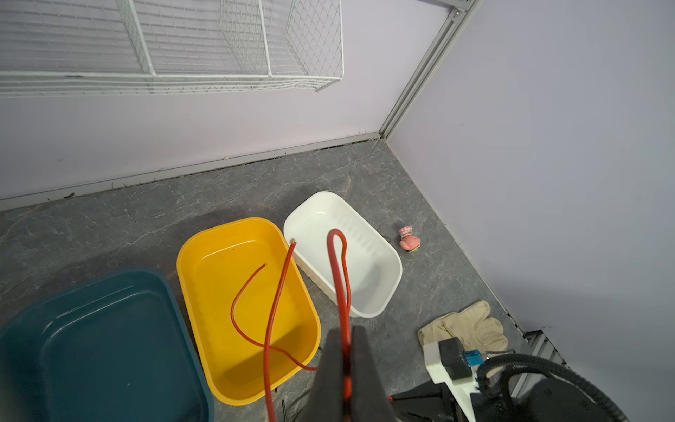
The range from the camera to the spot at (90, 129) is 37.6 centimetres.
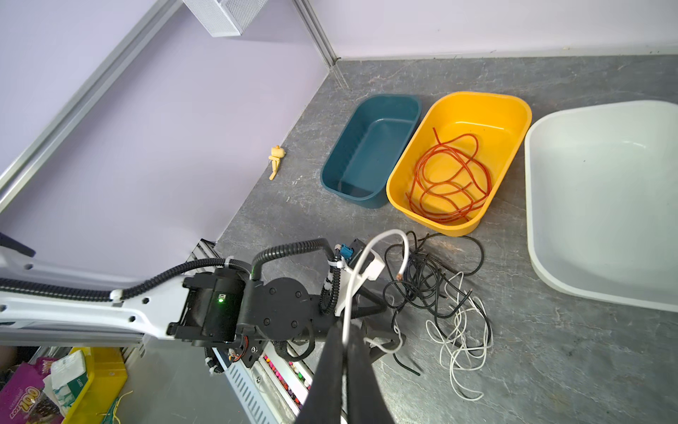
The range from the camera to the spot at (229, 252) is 66.1 centimetres.
